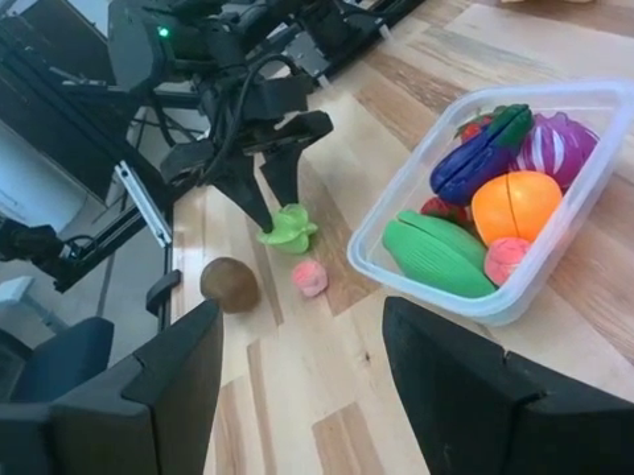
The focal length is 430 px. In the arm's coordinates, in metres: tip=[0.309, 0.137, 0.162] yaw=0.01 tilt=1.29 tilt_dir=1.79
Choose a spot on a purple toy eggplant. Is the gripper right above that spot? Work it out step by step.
Purple toy eggplant: pixel (477, 162)
Where the gripper would land: below the image
Offset right in the image ≈ 0.071 m
Offset up in the image ≈ 0.169 m
Image right, in the arm's axes = (cos(yaw), sin(yaw)) = (cos(0.01), sin(0.01)) = (1.000, 0.010)
Image up, in the arm's axes = (-sin(yaw), cos(yaw)) = (-0.010, 1.000)
Move = offset right × image right + offset up × image up = 0.071 × (1.000, 0.010) + 0.169 × (-0.010, 1.000) = (0.069, 0.170) m
Target = tip + move = (0.309, 0.137) + (0.069, 0.170) = (0.378, 0.307) m
Length of the move = √(0.069² + 0.170²) = 0.183 m
Lined up (within 0.02 m)? 0.183 ≥ 0.02, so no
